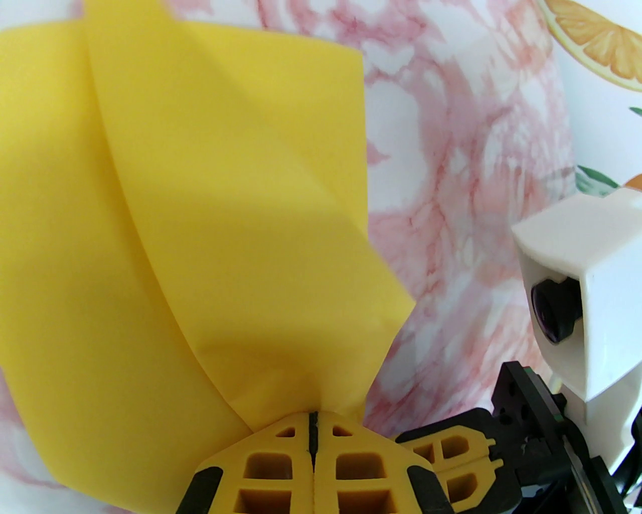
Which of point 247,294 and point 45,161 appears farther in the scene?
point 247,294

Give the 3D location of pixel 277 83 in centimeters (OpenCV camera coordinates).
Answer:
(-0.8, -4.2, 7.3)

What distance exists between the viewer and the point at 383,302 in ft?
0.327

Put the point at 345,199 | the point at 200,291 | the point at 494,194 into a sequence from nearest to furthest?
the point at 200,291 < the point at 345,199 < the point at 494,194

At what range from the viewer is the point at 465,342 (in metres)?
0.155

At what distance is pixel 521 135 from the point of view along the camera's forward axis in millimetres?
189

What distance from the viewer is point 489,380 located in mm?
195

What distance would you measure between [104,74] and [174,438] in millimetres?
83

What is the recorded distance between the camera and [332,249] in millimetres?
85

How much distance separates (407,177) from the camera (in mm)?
109

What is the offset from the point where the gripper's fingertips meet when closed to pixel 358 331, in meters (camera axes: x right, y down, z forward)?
(0.019, -0.025, 0.003)

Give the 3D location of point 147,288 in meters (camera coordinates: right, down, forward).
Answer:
(-0.033, 0.006, 0.063)

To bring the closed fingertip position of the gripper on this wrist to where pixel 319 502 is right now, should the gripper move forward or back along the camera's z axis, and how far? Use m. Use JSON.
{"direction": "back", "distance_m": 0.040}

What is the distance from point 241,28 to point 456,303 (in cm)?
13.5

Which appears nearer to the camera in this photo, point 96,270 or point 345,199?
point 96,270

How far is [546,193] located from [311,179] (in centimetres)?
27.3

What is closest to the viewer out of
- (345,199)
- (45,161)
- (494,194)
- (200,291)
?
(45,161)

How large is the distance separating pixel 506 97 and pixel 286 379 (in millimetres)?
207

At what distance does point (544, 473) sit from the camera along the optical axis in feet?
0.223

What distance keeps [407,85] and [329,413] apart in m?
0.110

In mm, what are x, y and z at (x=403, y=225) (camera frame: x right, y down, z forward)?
(31, -11, 110)

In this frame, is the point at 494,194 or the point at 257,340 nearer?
the point at 257,340

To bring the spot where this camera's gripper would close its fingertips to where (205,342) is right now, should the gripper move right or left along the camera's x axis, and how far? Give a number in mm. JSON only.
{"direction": "left", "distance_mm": 18}

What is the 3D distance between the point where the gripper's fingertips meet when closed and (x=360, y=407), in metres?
0.025

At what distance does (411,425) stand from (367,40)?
15.5 cm

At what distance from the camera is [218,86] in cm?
6.4

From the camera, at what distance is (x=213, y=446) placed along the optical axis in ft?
0.248
